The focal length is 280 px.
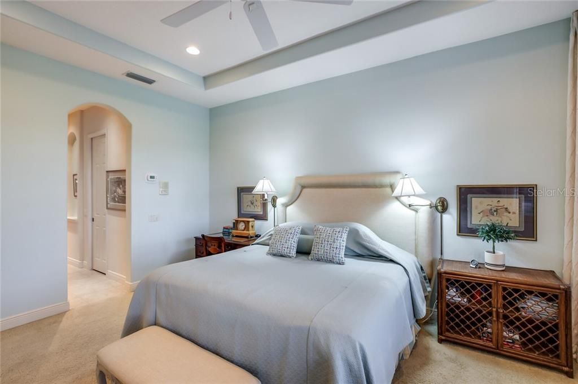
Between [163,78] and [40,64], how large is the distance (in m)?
1.21

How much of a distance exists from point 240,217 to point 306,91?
2.15 meters

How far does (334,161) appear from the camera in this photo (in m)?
3.54

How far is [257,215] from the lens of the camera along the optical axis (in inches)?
166

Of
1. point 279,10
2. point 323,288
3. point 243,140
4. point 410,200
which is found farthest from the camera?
point 243,140

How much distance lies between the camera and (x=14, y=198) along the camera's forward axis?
2.80 meters

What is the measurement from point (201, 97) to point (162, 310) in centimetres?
327

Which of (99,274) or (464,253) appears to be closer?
(464,253)

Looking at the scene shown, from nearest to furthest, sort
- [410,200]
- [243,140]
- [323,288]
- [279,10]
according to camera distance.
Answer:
[323,288], [279,10], [410,200], [243,140]

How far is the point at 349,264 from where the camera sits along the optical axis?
8.18 feet

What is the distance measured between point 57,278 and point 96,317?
65 cm

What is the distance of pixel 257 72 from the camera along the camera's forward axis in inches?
134

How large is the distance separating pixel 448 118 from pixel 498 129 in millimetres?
438

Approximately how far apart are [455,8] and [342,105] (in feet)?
4.77

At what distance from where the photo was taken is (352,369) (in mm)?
1307

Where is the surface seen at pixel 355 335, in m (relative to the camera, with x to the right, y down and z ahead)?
(0.33, 0.71, 1.35)

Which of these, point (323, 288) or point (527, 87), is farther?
point (527, 87)

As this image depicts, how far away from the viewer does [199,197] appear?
4.73 metres

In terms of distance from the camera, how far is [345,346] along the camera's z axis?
1.32m

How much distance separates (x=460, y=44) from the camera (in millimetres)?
2748

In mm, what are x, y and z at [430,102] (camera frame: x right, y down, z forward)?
(1501, -949, 2916)

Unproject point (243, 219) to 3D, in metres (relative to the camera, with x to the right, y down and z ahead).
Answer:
(-0.66, 0.40, 4.01)

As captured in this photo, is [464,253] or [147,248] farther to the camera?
[147,248]
